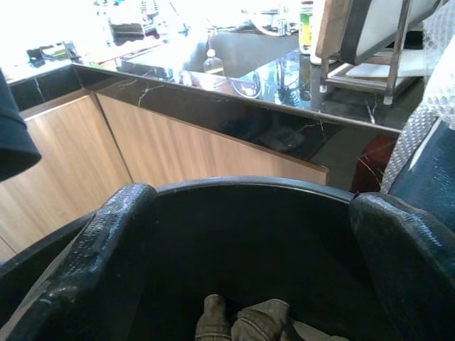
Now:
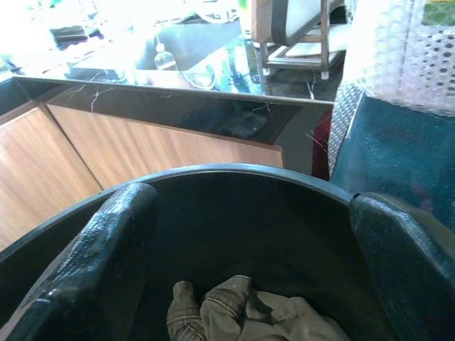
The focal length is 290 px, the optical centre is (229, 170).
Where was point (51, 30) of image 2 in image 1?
[111, 26]
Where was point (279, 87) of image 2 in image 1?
[336, 106]
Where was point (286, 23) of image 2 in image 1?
[359, 40]
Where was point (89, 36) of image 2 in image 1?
[145, 34]
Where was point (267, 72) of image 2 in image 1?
[324, 90]
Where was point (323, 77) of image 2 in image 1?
[385, 102]
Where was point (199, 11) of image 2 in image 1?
[255, 22]
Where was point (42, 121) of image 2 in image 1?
[90, 108]
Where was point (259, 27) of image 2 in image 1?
[325, 42]
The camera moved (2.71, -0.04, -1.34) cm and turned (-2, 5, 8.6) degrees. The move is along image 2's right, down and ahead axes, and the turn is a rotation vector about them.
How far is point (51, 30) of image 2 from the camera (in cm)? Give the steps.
Same point in image 1: (111, 26)
Lens distortion: small
Corrected for the turn = (111, 26) rotated by (2, -5, -8.6) degrees = (55, 29)
Shift in x = 55 - 51 = 4 px, too small to triangulate
Estimated depth: about 106.4 cm
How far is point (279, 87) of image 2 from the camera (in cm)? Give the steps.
Same point in image 1: (336, 106)
Lens distortion: small
Corrected for the turn = (336, 106) rotated by (2, -5, -8.6) degrees = (298, 84)
Shift in x = 298 - 279 = 19 px
Pixels from centre = 298 - 229 = 69 px
Depth = (focal length * move right - pixels from centre * move ahead) / shift = (290 * 2.71 - 69 * (-1.34)) / 19 = (785.9 - (-92.46)) / 19 = 878.36 / 19 = 46.2 cm
